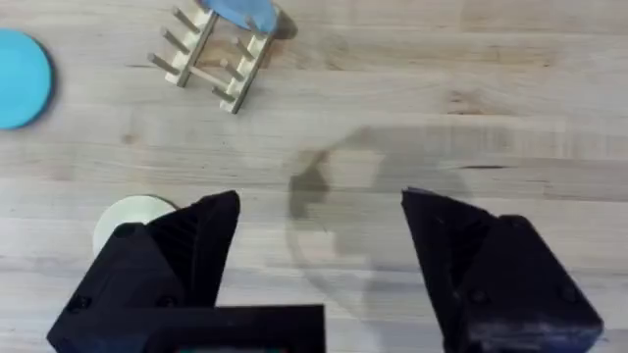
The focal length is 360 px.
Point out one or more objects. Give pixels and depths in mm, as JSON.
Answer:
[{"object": "dish rack", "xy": [212, 59], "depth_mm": 410}]

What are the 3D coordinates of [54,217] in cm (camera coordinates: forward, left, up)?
(42.2, 31.1, -5.4)

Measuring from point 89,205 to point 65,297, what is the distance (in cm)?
11.4

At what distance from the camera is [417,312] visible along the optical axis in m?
0.406

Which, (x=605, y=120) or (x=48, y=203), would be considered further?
(x=48, y=203)

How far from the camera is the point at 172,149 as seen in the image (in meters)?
0.415

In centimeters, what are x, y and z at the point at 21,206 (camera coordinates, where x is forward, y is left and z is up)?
(42.3, 35.1, -4.2)

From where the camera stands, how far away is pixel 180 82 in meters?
0.402

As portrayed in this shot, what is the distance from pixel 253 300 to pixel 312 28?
1.043 feet

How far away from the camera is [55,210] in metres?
0.422

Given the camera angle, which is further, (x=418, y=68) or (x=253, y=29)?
(x=418, y=68)

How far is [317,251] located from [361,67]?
0.215 m

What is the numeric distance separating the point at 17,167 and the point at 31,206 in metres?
0.050

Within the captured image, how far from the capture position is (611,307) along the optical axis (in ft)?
1.304

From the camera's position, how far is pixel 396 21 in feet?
1.316

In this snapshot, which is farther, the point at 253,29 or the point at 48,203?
the point at 48,203

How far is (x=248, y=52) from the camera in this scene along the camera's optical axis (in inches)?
14.88

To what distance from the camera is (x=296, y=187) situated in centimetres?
41.0
